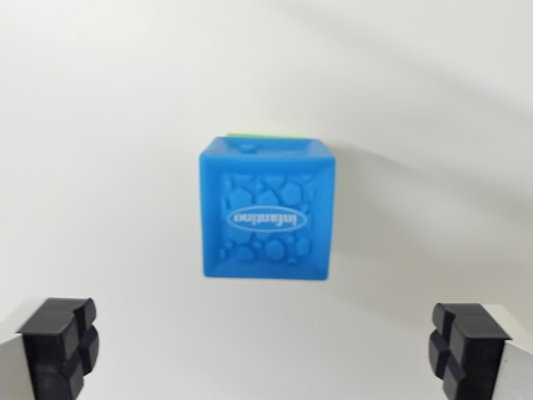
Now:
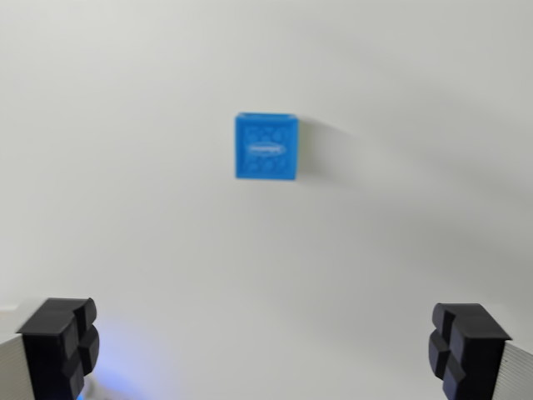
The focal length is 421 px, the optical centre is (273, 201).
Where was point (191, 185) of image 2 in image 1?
[143, 252]
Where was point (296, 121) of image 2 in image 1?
[330, 162]
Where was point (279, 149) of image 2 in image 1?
[295, 219]
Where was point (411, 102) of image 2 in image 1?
[520, 113]
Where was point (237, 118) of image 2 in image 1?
[206, 157]
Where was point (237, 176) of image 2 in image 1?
[209, 274]
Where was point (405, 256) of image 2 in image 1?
hidden
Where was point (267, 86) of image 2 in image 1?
[269, 86]
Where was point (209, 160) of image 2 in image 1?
[172, 212]
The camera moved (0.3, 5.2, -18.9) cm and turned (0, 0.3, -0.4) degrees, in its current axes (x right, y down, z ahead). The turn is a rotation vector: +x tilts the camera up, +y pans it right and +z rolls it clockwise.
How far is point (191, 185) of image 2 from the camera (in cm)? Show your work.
Match in image 1: (143, 252)
Lens distortion: small
With the camera's turn undone = (143, 252) rotated by (0, -0.3, 0.4) degrees = (140, 251)
Parallax in y = 251 - 185 = 66 px
Pixels from centre = 251 - 201 = 50 px
Depth = (focal length × move down - pixels from centre × move ahead) / parallax = (421 × 5.2 - 50 × (-18.9)) / 66 = (2189.2 - (-945)) / 66 = 3134.2 / 66 = 47.5 cm
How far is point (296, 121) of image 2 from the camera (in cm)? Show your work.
Match in image 1: (330, 162)
Lens distortion: small
With the camera's turn undone = (330, 162) rotated by (0, -0.3, 0.4) degrees = (328, 162)
Parallax in y = 162 - 121 = 41 px
Pixels from centre = 162 - 201 = -39 px
Depth = (focal length × move down - pixels from centre × move ahead) / parallax = (421 × 5.2 - (-39) × (-18.9)) / 41 = (2189.2 - 737.1) / 41 = 1452.1 / 41 = 35.4 cm
